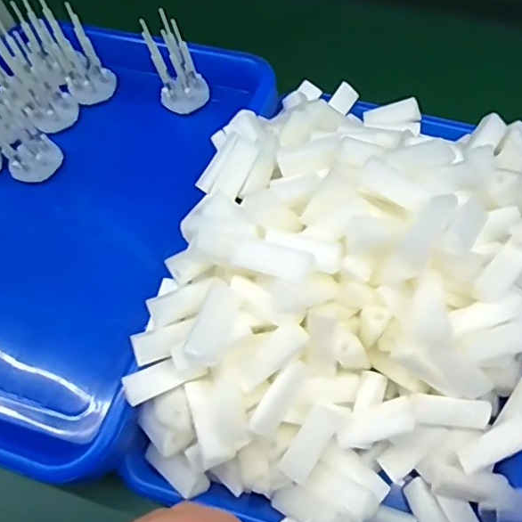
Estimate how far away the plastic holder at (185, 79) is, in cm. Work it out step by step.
Opposite edges: (141, 18), (190, 114)
Real span ≈ 8.4 cm
Span in pixels = sqrt((190 - 141)^2 + (114 - 18)^2) = 108 px
Focal length ≈ 530 px
Depth = focal length * real span / span in pixels = 530 * 8.4 / 108 = 41.2 cm
